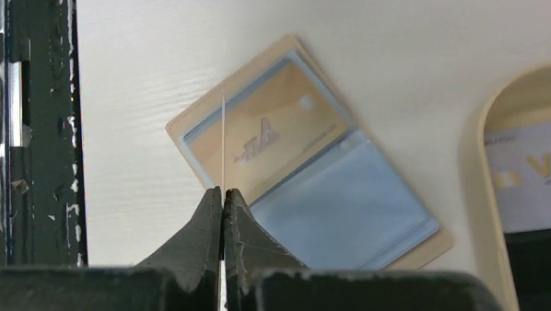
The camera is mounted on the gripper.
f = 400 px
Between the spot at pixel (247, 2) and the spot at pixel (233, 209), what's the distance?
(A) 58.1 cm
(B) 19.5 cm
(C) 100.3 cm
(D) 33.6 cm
(B) 19.5 cm
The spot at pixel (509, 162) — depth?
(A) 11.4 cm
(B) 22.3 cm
(B) 22.3 cm
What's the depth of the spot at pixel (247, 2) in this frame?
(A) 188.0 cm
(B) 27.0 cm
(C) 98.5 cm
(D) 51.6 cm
(B) 27.0 cm
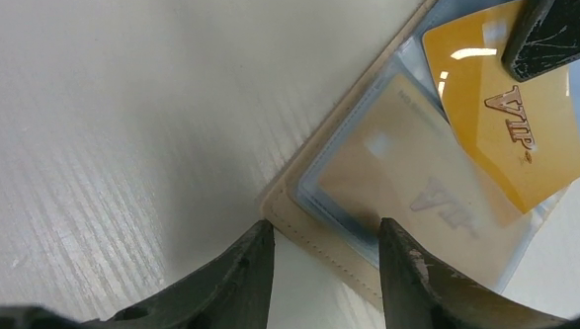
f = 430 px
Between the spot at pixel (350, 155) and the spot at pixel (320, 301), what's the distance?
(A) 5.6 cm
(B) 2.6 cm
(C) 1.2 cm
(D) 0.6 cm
(A) 5.6 cm
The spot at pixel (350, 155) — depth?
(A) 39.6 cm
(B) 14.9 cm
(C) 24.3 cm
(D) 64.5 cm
(B) 14.9 cm
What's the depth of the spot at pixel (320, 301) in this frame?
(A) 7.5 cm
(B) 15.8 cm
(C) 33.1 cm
(B) 15.8 cm
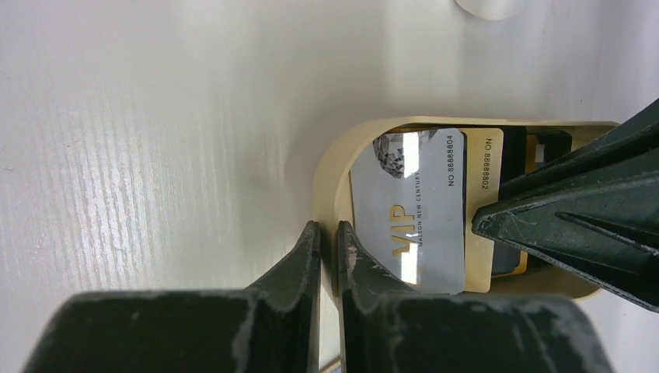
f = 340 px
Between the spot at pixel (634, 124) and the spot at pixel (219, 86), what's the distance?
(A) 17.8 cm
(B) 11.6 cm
(A) 17.8 cm
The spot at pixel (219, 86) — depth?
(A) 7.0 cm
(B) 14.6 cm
(B) 14.6 cm
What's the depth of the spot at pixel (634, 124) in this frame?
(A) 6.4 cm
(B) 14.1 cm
(B) 14.1 cm
